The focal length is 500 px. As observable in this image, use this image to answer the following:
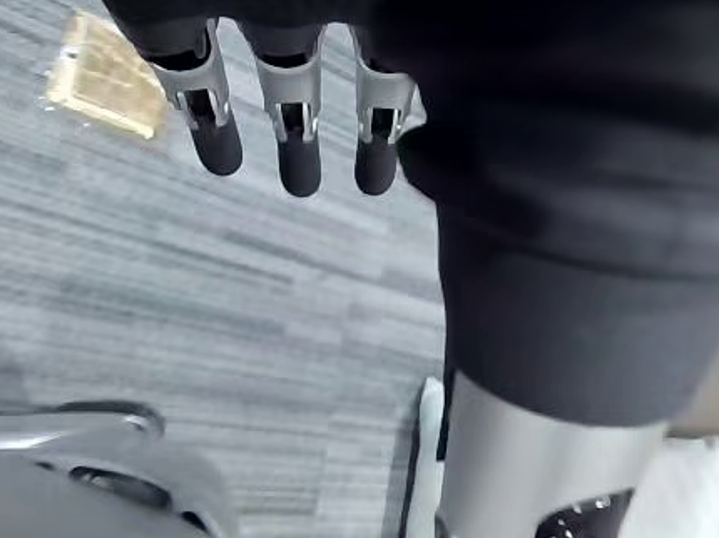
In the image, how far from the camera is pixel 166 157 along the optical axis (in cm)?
58.7

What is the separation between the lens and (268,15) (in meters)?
0.089

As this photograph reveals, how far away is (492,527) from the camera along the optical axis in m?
0.070

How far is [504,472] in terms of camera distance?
0.218 feet

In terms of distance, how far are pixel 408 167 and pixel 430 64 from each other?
1.4cm

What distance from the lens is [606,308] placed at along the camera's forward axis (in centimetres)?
5.4

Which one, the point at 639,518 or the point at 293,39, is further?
the point at 639,518

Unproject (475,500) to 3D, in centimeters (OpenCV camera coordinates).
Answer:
(1.7, 3.3, 7.2)

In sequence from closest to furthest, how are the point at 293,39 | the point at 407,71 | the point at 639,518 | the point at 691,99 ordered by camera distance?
the point at 691,99 < the point at 407,71 < the point at 293,39 < the point at 639,518

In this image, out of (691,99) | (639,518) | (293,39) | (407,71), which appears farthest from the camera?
(639,518)

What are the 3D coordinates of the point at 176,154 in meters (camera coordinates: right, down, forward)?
(-0.207, -0.131, 0.592)

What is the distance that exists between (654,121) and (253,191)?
1.996 ft

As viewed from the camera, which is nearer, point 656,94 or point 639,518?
point 656,94

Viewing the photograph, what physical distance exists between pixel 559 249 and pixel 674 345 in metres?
0.018

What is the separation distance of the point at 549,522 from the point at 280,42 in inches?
4.56

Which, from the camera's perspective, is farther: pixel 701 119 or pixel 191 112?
pixel 191 112

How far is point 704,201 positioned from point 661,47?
0.017 m

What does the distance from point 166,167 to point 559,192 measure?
1.939 ft

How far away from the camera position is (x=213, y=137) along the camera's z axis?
158mm

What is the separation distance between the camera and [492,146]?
0.058m

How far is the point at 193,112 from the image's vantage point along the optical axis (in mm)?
155

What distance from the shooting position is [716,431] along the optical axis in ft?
2.038

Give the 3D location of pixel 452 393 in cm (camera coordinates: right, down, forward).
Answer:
(1.4, 1.8, 7.4)
